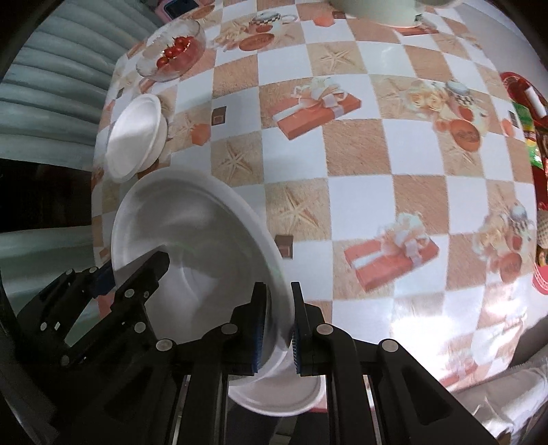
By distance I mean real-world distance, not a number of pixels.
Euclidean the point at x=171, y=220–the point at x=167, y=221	0.3 centimetres
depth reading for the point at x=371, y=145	17.4 centimetres
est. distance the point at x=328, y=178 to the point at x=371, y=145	5.5 centimetres
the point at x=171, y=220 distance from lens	14.2 centimetres
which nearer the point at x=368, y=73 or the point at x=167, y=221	the point at x=167, y=221
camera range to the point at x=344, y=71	17.6 centimetres
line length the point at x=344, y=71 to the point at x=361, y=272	21.8 centimetres
